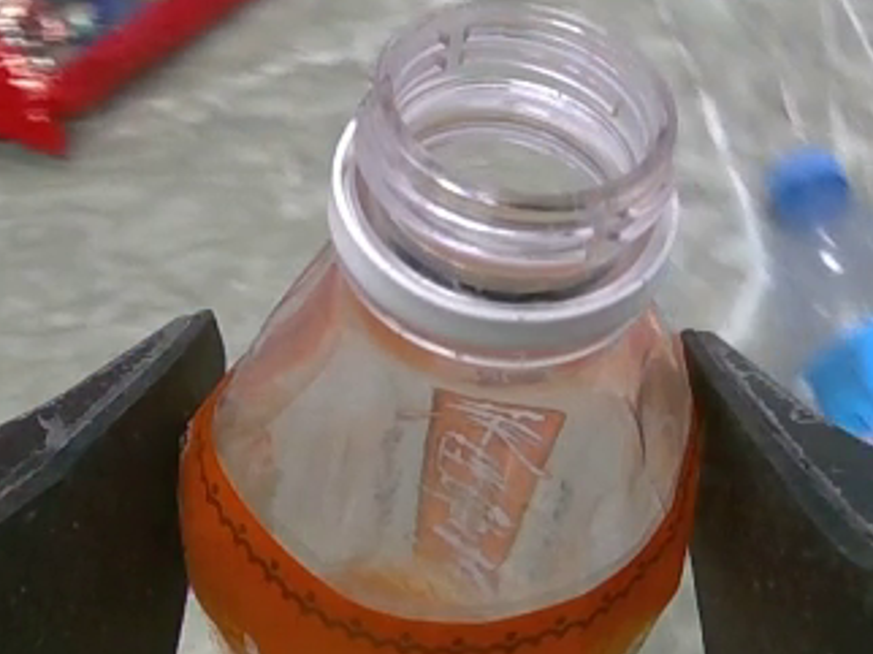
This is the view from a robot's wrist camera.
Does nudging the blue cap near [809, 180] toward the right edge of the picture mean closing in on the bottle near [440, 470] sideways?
no
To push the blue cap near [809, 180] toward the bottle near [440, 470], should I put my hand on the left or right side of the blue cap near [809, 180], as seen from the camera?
right
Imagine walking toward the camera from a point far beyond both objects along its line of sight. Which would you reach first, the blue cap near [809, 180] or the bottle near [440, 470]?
the blue cap
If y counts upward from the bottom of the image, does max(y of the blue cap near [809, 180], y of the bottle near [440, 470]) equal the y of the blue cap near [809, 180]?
yes
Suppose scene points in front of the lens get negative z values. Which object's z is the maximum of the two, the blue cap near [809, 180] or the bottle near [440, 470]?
the bottle
